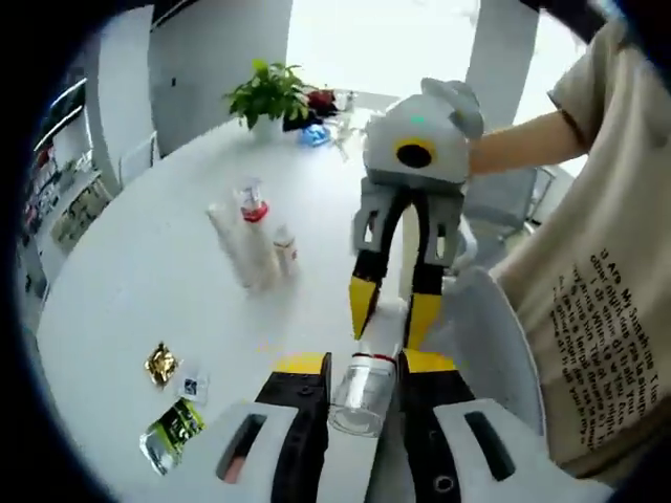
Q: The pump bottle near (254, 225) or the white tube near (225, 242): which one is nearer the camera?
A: The white tube.
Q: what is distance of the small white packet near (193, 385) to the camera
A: About 8.4 inches.
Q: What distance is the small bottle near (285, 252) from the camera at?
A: About 12.3 inches.
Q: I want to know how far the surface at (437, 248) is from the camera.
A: About 6.7 inches.
